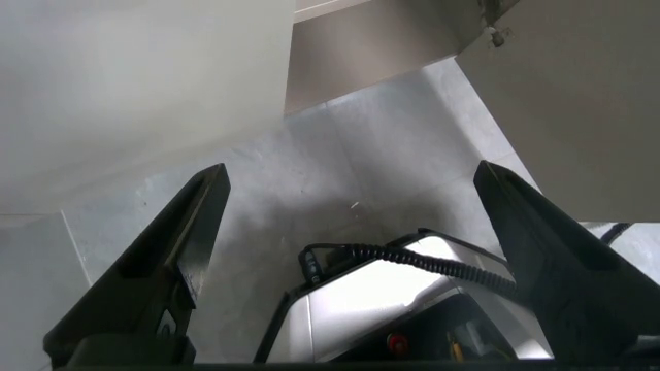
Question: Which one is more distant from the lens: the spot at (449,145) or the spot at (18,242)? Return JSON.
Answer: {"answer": "spot at (449,145)"}

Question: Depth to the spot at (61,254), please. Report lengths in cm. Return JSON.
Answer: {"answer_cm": 56.3}

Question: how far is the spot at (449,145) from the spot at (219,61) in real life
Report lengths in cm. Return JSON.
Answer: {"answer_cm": 59.7}

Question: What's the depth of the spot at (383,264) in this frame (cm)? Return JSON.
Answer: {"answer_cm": 46.8}

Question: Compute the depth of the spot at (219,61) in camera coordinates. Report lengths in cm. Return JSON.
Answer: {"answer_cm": 26.9}

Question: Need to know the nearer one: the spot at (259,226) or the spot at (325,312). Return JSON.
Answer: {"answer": "spot at (325,312)"}

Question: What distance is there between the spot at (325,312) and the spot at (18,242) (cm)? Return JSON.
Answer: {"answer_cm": 46.0}

